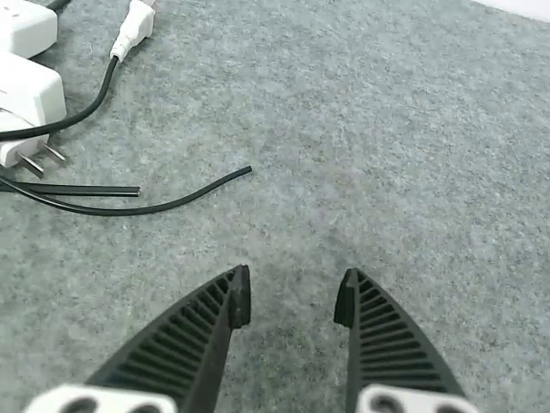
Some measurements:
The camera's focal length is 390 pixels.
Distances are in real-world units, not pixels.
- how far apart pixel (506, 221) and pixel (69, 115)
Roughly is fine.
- Just about 10 in.
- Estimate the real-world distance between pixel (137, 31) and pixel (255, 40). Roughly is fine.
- Roughly 3 in in a straight line.
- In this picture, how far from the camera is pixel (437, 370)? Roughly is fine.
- It's roughly 3 in from the lens.
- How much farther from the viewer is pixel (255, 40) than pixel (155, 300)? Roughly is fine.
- It's 4 in deeper.
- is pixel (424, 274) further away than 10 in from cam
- No
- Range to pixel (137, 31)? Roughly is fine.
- The camera is 9 in from pixel (137, 31).
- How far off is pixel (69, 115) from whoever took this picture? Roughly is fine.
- It's about 8 in away.
